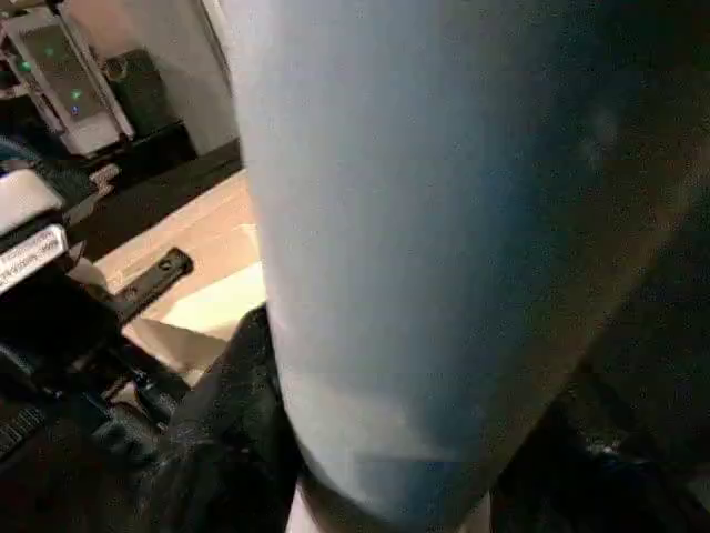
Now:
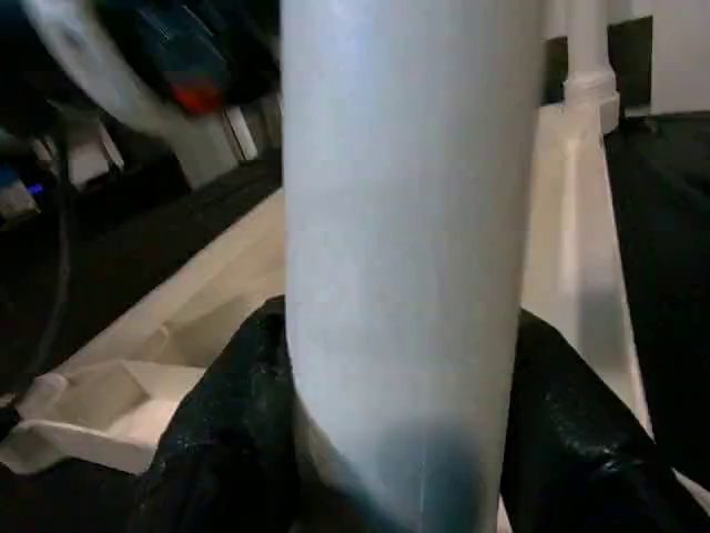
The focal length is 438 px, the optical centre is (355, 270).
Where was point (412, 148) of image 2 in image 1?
out of view
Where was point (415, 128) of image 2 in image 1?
out of view
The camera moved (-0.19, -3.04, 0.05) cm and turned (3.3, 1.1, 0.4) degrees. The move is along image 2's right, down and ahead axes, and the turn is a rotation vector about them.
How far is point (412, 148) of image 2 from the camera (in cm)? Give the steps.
In image 1: out of view, so can't triangulate
Depth ≈ 5.9 cm
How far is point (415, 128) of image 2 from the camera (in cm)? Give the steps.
In image 1: out of view, so can't triangulate
Depth ≈ 5.8 cm
